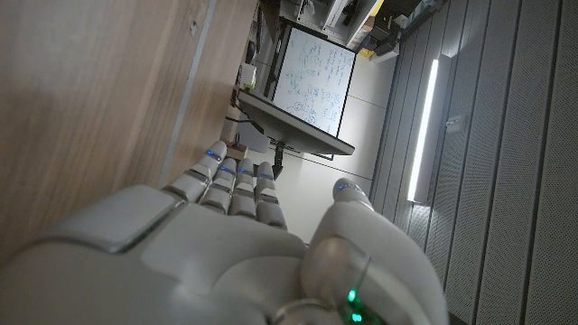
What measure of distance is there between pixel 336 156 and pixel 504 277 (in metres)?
1.561

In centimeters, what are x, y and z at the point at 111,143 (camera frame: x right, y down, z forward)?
(-13.6, -1.7, 15.7)

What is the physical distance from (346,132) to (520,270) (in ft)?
5.541

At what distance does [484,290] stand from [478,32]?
5.699ft

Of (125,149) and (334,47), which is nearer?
(125,149)

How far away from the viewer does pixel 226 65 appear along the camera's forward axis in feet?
1.340

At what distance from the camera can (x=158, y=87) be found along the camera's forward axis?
0.199 meters

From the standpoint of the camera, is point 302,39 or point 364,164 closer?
point 302,39

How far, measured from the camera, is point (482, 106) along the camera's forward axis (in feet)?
4.668

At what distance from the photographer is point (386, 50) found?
2.166 metres

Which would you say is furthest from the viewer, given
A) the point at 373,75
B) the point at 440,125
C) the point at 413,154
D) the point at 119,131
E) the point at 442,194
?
the point at 373,75

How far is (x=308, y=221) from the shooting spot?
2.303 meters

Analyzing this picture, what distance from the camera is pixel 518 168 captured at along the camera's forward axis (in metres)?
1.151

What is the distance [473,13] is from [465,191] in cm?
139.4

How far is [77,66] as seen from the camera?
116 millimetres

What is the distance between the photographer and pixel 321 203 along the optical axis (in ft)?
7.646

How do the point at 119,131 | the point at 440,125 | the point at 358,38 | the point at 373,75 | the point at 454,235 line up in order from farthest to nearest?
the point at 373,75
the point at 358,38
the point at 440,125
the point at 454,235
the point at 119,131

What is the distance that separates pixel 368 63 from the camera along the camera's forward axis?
2.442 meters

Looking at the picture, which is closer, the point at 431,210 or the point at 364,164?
the point at 431,210

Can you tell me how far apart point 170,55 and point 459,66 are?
2.247 meters

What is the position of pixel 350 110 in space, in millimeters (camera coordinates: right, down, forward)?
(793, -633, 2410)

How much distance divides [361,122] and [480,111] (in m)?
1.105

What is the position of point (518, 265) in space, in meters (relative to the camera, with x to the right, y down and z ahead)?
(1.231, 0.480, 1.056)
